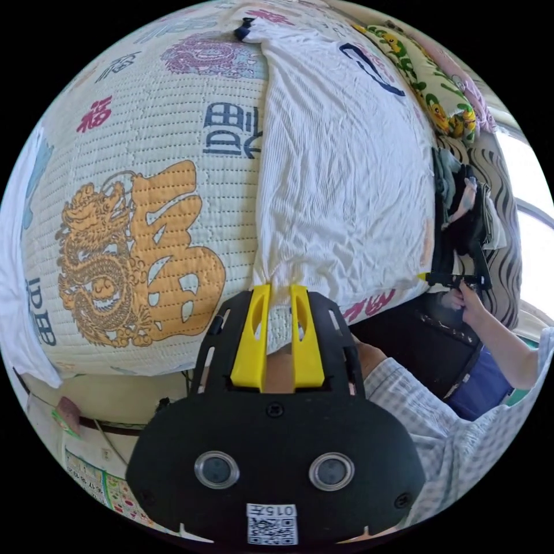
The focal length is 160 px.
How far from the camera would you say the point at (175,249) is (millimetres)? 111 millimetres.
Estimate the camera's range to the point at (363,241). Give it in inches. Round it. 8 inches.
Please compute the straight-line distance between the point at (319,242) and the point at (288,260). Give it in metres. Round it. 0.04 metres.
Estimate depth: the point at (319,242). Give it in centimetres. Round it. 16 centimetres.
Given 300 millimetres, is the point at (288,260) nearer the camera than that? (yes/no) Yes.
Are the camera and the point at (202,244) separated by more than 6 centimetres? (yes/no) Yes.
